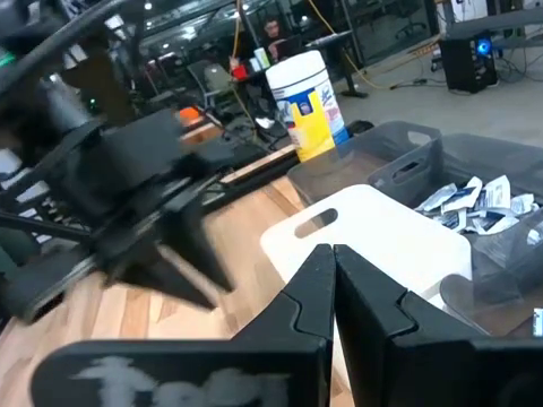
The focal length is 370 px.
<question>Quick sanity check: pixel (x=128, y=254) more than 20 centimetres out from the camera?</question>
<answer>Yes</answer>
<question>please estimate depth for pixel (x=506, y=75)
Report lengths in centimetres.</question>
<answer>316 centimetres</answer>
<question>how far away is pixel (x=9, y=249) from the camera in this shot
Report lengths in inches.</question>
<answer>29 inches</answer>
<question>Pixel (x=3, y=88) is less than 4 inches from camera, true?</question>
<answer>No</answer>
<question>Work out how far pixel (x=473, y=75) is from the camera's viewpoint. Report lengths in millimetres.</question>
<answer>3097 millimetres</answer>
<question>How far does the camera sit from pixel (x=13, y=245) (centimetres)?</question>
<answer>74 centimetres</answer>
